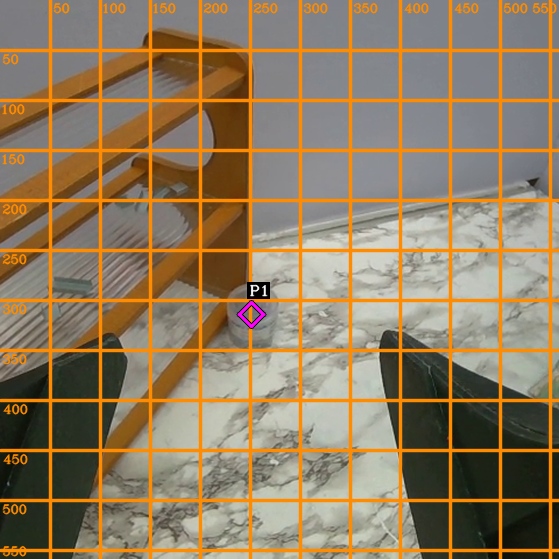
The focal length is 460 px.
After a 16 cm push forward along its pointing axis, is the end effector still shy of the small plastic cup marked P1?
yes
